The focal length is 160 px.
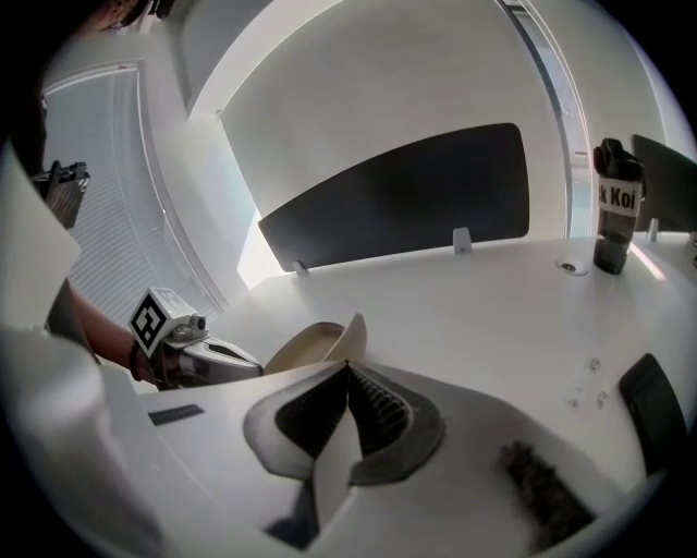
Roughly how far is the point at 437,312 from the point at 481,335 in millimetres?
74

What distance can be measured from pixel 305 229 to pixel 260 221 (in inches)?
8.68

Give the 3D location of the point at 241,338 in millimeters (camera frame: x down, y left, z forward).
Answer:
(163, 297, 386)

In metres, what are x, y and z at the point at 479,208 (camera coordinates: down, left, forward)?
(-0.146, -0.270, 0.276)

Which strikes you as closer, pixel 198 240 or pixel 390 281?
pixel 390 281

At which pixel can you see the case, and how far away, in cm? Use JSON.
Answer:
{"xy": [316, 340], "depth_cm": 24.8}

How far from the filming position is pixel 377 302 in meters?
0.31

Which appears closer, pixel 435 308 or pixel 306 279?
pixel 435 308

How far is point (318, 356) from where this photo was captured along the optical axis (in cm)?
23.1

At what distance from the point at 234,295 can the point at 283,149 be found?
0.71 meters

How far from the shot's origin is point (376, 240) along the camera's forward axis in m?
0.42

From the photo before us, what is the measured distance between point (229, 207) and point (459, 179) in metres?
0.96

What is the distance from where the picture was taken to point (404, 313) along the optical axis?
0.26m

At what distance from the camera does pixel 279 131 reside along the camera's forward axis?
1.704ft

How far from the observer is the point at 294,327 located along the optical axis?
1.125 ft

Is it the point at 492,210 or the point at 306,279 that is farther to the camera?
the point at 306,279

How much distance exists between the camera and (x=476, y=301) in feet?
0.70

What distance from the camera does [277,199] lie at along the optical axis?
70.8cm
